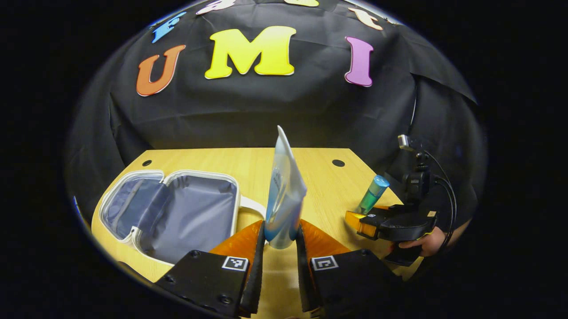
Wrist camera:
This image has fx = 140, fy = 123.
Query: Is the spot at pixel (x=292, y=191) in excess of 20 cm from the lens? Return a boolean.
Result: False
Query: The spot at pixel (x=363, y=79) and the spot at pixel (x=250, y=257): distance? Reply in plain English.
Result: 66.6 cm or so.
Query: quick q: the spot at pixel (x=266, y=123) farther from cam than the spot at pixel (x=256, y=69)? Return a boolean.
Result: True
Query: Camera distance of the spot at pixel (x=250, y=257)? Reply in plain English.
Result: Looks like 7.1 cm.
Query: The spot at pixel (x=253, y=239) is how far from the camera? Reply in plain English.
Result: It's 9.7 cm away.
